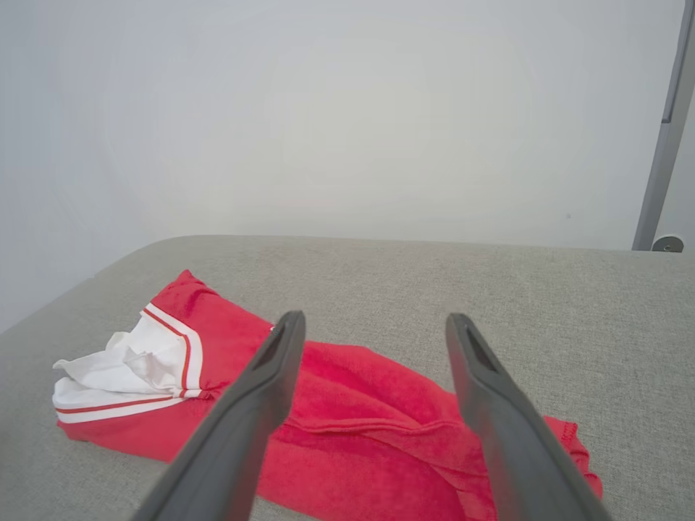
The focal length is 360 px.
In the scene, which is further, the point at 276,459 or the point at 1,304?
the point at 1,304

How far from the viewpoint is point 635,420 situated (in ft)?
0.68

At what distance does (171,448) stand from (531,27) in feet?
1.95

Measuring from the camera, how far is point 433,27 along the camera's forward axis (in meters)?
0.48

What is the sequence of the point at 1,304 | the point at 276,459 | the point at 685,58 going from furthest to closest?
the point at 1,304
the point at 685,58
the point at 276,459

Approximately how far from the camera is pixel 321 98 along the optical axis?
23.31 inches

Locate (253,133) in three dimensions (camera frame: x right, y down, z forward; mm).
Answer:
(-174, -236, 672)

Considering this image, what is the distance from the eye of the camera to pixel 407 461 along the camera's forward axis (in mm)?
211

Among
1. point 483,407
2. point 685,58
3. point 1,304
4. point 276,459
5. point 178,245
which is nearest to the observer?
point 483,407

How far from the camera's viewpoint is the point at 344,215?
2.297ft

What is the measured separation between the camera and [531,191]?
55.4 cm

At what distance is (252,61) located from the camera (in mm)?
600

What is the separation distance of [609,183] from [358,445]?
52.0 cm

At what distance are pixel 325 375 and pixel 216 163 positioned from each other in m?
0.60

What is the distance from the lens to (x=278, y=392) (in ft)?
0.27

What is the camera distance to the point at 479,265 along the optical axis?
368 millimetres

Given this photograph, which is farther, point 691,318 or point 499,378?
point 691,318

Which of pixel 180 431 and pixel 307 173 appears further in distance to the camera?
pixel 307 173

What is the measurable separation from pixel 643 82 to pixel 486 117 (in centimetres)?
19.7

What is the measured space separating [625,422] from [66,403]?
16.47 inches

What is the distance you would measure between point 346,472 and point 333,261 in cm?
26.0

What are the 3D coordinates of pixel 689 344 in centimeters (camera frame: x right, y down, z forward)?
(24.8, 6.1, 23.7)

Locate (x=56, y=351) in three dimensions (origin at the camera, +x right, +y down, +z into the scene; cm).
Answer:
(-34.6, 10.8, 43.8)
